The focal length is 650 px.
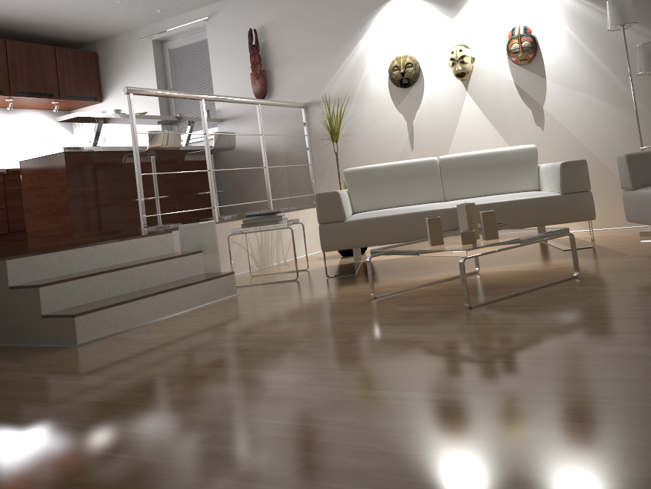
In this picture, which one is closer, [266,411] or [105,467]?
[105,467]

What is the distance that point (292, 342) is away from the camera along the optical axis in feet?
8.83

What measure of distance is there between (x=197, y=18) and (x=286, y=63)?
4.39 ft

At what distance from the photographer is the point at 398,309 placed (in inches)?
121

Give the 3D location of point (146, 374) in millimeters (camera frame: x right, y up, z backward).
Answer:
(-655, -468, -2488)

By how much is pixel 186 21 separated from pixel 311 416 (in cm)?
630

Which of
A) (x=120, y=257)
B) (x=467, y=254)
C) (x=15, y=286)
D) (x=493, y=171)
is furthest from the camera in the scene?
(x=493, y=171)

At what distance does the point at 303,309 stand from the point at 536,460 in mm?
2126

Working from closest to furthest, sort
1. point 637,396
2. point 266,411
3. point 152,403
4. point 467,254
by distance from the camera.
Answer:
1. point 637,396
2. point 266,411
3. point 152,403
4. point 467,254

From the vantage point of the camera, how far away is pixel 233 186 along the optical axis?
709cm

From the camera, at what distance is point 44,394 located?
94.4 inches

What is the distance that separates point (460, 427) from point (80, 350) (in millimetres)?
2107

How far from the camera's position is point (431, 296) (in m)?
3.30

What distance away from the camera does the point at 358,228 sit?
14.1ft

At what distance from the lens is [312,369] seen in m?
2.25

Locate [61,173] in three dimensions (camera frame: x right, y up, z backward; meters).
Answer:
(-2.27, 0.61, -5.59)

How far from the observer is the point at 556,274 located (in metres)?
3.46

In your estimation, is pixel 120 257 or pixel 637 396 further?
pixel 120 257

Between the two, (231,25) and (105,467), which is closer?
(105,467)

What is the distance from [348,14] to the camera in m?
6.08

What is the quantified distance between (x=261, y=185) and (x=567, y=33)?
3.38 meters

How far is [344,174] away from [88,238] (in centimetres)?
209

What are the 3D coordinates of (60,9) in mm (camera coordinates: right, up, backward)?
(-2746, 2419, -6493)
